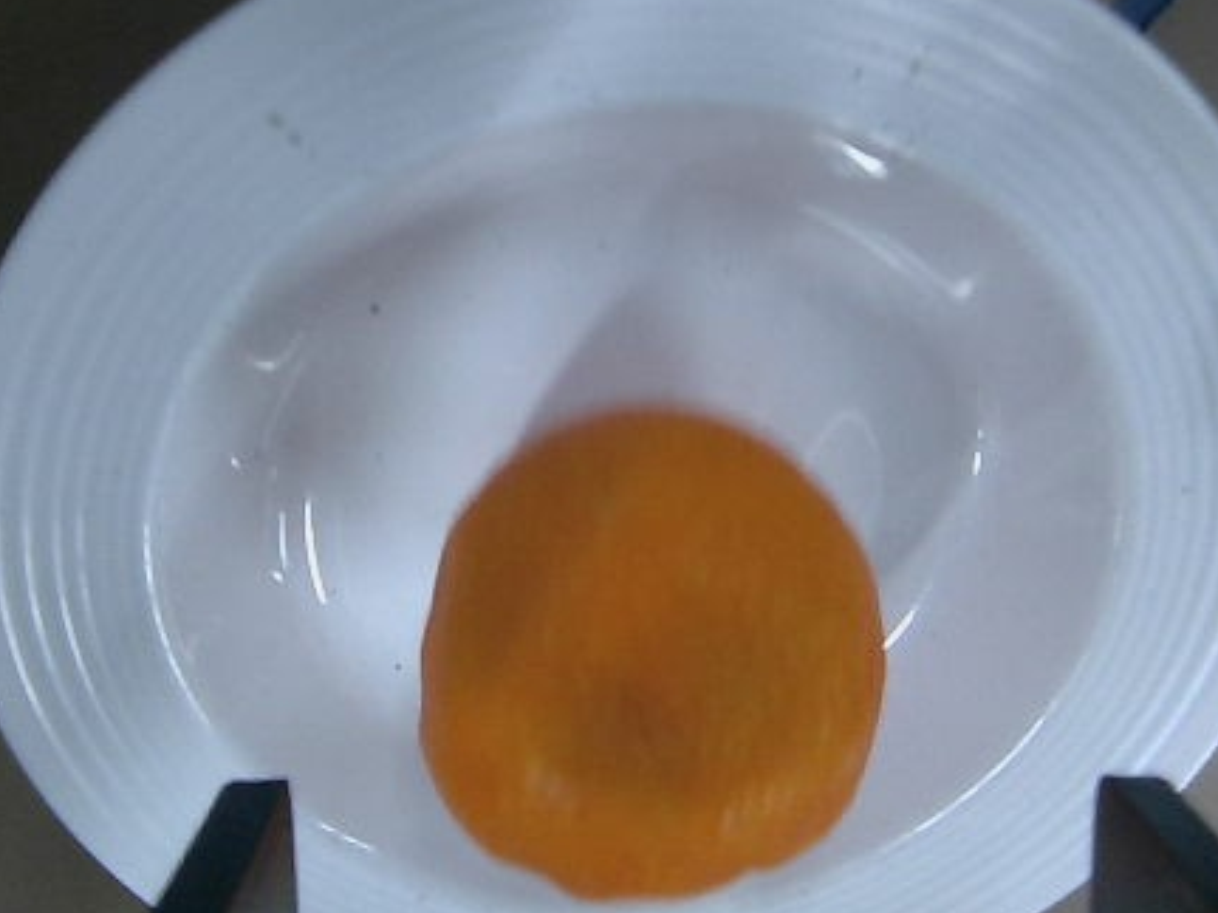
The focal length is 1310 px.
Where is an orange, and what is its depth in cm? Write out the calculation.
Position in the image: (657, 648)
Endpoints: (422, 654), (883, 654)
Span in pixels = 883 - 422 = 461 px
Real span ≈ 7.7 cm
Distance from the camera = focal length · real span / span in pixels = 1310 · 7.7 / 461 = 21.9 cm
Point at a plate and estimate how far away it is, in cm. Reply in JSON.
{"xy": [781, 156], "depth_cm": 19.9}
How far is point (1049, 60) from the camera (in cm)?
18.6
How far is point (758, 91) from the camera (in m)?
0.19
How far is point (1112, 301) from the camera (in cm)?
20.8
